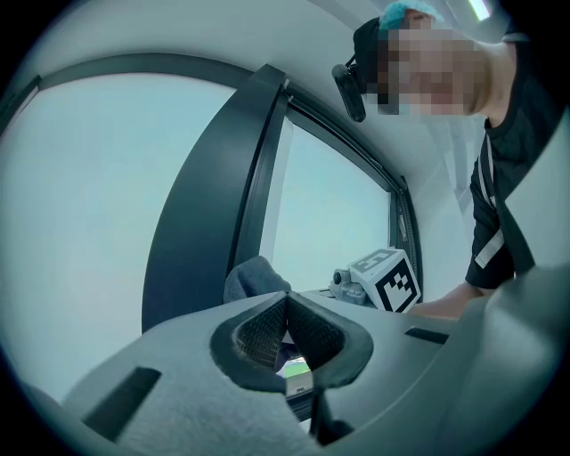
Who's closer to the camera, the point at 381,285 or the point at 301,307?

point at 301,307

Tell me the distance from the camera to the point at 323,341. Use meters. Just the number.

0.067

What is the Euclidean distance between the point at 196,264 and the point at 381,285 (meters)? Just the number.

0.188

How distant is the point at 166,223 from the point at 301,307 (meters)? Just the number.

0.142

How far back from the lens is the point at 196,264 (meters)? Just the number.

0.115

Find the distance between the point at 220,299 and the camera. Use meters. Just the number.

0.118

